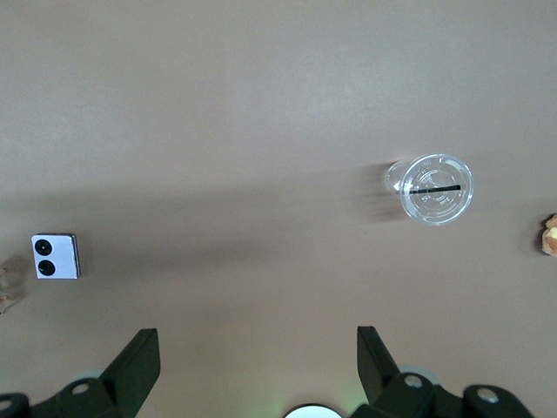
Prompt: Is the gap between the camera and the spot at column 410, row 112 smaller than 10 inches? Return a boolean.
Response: false

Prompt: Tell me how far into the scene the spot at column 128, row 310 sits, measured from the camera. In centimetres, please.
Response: approx. 65 centimetres

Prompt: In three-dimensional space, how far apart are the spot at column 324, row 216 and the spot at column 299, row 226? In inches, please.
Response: approx. 2 inches

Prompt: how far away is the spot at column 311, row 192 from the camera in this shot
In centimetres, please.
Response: approx. 59 centimetres

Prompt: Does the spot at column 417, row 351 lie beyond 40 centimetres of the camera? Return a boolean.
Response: true

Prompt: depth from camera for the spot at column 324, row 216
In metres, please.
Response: approx. 0.60 metres

